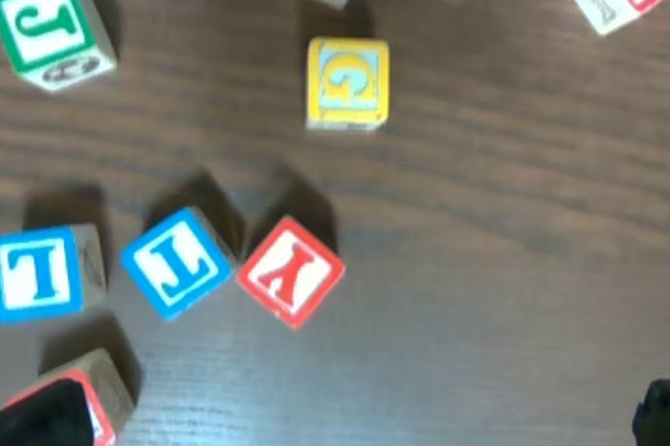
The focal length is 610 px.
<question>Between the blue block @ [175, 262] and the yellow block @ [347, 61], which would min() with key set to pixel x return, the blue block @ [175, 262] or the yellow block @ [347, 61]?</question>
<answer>the blue block</answer>
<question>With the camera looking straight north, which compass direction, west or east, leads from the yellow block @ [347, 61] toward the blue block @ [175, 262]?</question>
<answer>west</answer>
